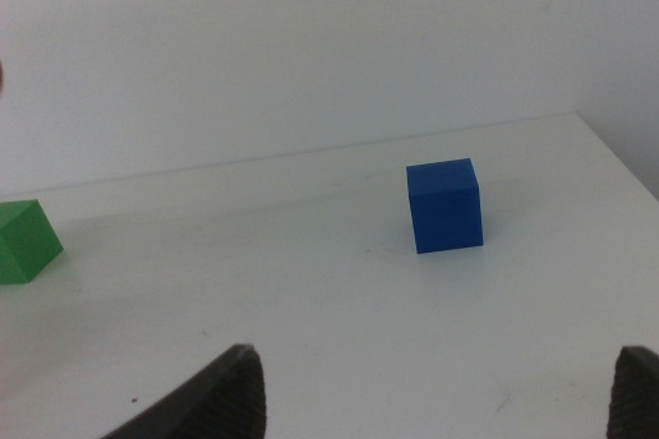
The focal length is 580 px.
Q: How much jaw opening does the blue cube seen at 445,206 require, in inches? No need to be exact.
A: ~2 in
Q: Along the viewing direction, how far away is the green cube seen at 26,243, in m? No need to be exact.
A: ~0.47 m
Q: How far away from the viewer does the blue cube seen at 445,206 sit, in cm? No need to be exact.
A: ~41 cm
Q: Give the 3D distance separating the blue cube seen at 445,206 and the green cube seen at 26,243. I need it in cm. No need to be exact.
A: ~34 cm
